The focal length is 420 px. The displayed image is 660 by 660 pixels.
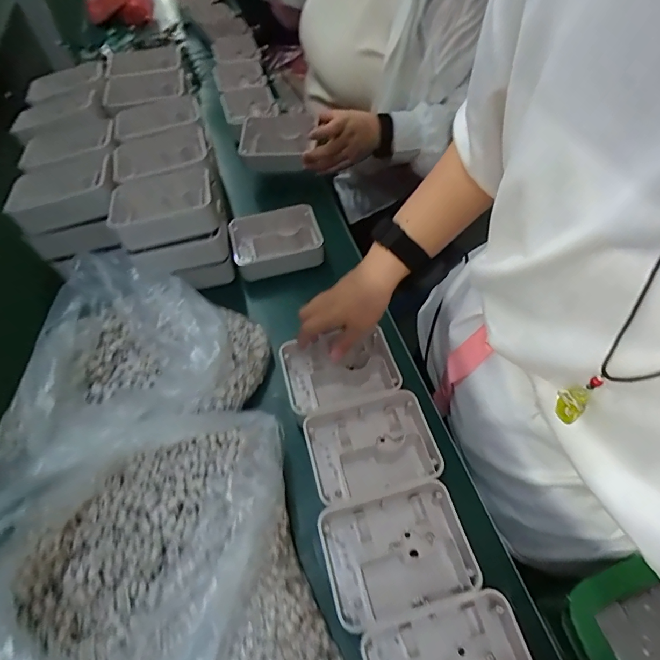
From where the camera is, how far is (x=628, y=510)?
222 mm

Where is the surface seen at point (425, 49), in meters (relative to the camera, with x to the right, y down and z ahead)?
(0.154, -0.449, 0.674)

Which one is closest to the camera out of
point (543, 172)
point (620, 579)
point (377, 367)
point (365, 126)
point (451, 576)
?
point (543, 172)

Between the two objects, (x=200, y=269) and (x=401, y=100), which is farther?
(x=401, y=100)

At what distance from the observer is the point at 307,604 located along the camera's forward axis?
1.175ft

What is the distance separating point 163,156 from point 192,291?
226mm

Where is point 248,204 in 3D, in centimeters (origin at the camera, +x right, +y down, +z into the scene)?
(-15.9, -24.3, 81.5)

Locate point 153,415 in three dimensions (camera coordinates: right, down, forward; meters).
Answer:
(-0.169, 0.082, 0.404)

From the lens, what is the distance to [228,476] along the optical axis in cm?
38.3

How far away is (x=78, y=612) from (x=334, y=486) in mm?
244

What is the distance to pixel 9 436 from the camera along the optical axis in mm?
430

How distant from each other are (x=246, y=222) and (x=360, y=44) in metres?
0.38

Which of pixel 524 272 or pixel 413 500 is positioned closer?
pixel 524 272

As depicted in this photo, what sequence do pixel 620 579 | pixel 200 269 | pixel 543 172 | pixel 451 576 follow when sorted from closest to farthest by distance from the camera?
pixel 543 172 → pixel 620 579 → pixel 451 576 → pixel 200 269

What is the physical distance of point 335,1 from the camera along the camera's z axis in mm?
776

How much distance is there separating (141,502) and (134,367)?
0.17 m

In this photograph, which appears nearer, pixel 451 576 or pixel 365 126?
pixel 451 576

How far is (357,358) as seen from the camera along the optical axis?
20.51 inches

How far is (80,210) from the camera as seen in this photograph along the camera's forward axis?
540mm

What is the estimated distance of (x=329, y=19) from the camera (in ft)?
2.58

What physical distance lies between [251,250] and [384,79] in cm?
38.1

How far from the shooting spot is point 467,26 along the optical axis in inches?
24.88

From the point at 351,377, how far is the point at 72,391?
313mm
